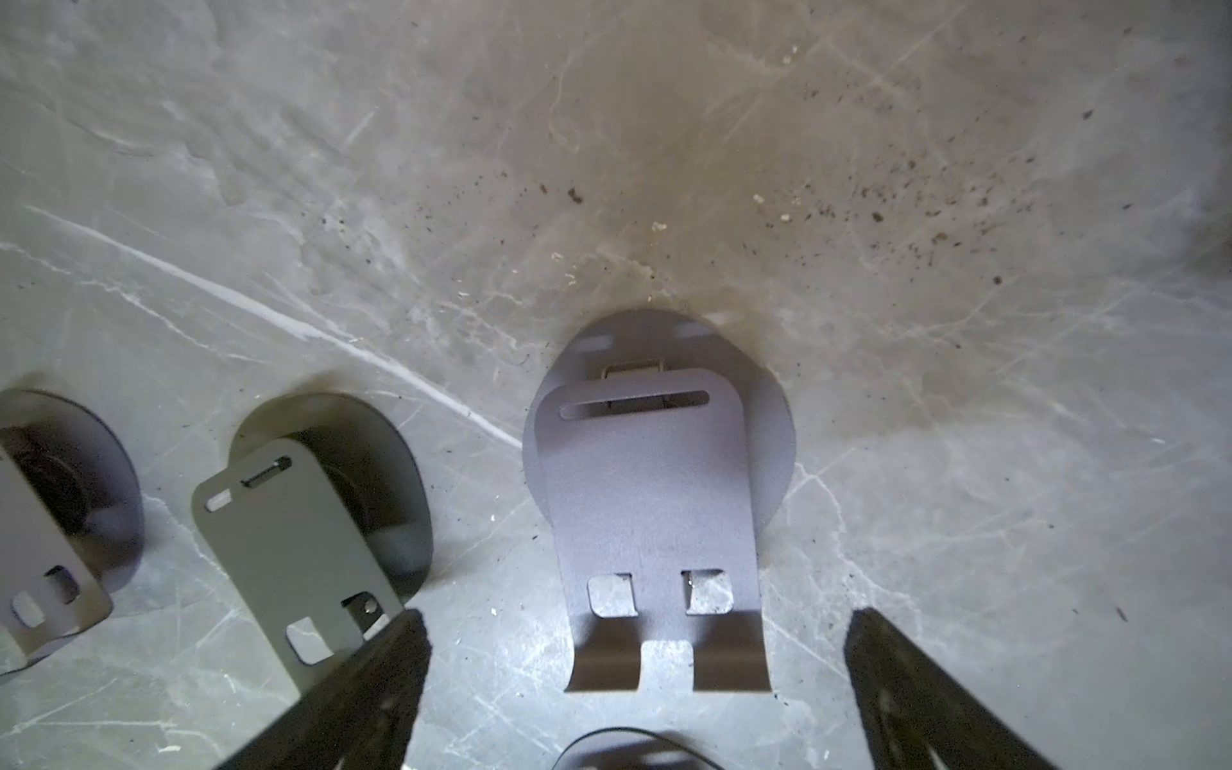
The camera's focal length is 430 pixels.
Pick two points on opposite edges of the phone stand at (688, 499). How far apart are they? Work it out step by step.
True span ~ 8.2 cm
Edge pixels: (533, 499), (782, 500)
Span in pixels = sqrt((782 - 533)**2 + (500 - 499)**2) = 249 px
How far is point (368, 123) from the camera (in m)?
0.137
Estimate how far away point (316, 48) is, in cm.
13.6
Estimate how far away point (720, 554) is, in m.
0.123
